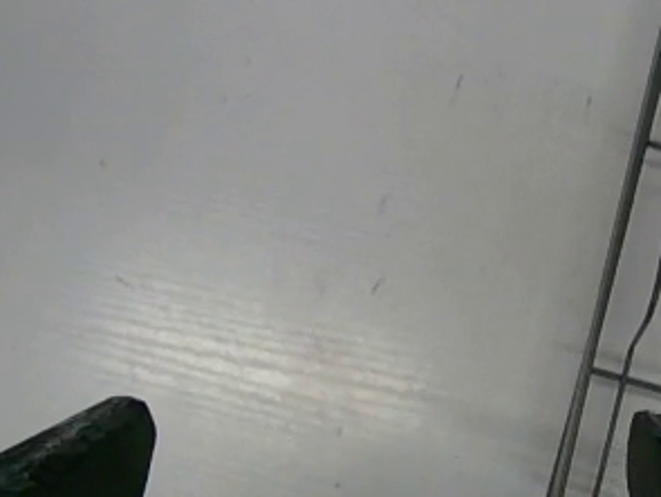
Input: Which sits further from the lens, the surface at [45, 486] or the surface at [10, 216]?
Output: The surface at [10, 216] is the more distant one.
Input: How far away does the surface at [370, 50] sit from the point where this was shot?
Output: It's about 43.0 cm away.
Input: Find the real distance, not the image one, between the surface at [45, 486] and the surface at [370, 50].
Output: approx 34.5 cm
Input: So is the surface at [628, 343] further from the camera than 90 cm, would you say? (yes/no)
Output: No.
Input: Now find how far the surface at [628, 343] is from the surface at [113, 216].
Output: Around 24.5 cm.
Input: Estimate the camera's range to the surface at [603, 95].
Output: Approximately 42.0 cm.
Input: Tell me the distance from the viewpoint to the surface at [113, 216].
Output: Looks like 41.8 cm.
